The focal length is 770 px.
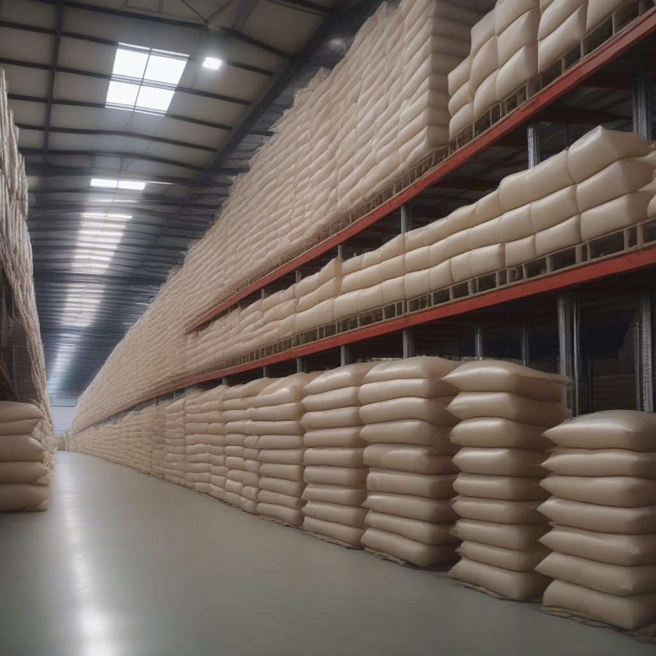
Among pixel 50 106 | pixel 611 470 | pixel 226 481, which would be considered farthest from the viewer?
pixel 50 106

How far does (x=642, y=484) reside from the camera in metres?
4.48

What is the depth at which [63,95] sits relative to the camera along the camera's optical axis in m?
14.5

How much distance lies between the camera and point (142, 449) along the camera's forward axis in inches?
896

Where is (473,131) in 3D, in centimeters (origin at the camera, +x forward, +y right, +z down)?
(696, 131, -177)

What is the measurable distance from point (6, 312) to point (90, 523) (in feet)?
9.73

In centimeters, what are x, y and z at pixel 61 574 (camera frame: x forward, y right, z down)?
(641, -221, 205)

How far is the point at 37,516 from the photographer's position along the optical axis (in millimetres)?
11016

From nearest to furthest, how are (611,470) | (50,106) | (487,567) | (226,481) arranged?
(611,470) < (487,567) < (226,481) < (50,106)

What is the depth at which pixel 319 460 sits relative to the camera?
8508 mm

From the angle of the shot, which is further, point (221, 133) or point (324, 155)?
point (221, 133)

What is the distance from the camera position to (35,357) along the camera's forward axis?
17.1 metres

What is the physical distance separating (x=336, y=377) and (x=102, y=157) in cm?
1125

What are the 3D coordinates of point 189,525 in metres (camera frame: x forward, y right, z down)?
(9.95, -1.78, 2.54)

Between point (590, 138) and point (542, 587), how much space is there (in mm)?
3113

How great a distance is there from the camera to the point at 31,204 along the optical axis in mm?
19125

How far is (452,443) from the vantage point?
21.8 feet

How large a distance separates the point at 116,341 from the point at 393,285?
4076 cm

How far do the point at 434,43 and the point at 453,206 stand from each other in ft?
9.00

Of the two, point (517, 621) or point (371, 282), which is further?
point (371, 282)

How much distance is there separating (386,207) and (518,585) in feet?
14.8

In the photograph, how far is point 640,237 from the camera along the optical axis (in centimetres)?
487

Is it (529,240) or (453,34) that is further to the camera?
(453,34)
